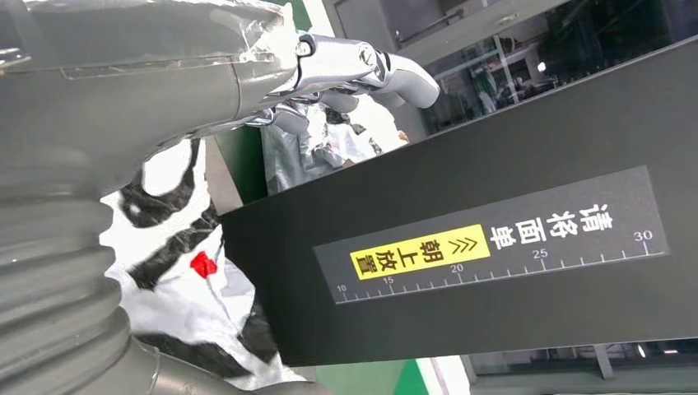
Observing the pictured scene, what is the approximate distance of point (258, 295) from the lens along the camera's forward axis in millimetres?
285
